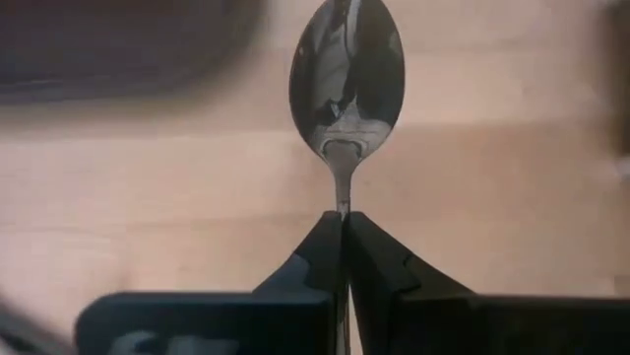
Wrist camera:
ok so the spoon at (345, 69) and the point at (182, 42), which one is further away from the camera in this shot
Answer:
the point at (182, 42)
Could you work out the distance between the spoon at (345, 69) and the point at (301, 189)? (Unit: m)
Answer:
0.085 m
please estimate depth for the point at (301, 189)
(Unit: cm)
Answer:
17.7 cm
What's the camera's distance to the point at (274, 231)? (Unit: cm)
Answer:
17.5 cm
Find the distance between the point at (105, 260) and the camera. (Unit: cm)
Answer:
17.0 cm
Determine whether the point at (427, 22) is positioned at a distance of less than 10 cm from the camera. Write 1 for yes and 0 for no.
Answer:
0
